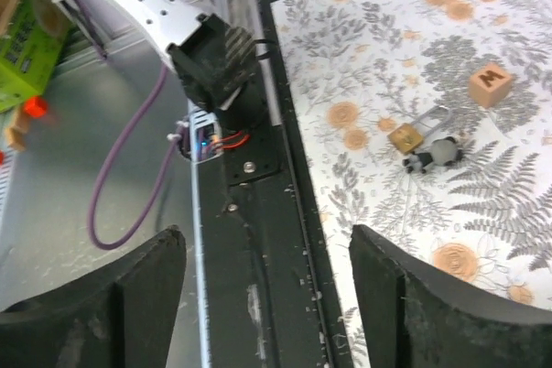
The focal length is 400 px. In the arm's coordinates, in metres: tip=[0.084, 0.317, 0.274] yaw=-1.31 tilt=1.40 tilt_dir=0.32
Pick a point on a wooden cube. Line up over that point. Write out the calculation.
Wooden cube: pixel (490, 85)
Going straight down, the gripper lands at: (368, 336)
Error right in the image ≈ 0.158 m
Error up in the image ≈ 0.231 m
Image right, in the arm's axes = (cos(yaw), sin(yaw)) = (cos(-1.31), sin(-1.31)) = (0.258, -0.966)
Image up, in the arm's axes = (-sin(yaw), cos(yaw)) = (0.966, 0.258)
Move = error right × image right + error up × image up = 0.158 × (0.258, -0.966) + 0.231 × (0.966, 0.258) = (0.264, -0.093) m
Goal = tip + move = (0.084, 0.317) + (0.264, -0.093) = (0.348, 0.224) m
Distance to move = √(0.264² + (-0.093)²) = 0.280 m
Lined up already (within 0.02 m)? 0.280 ≥ 0.02, so no
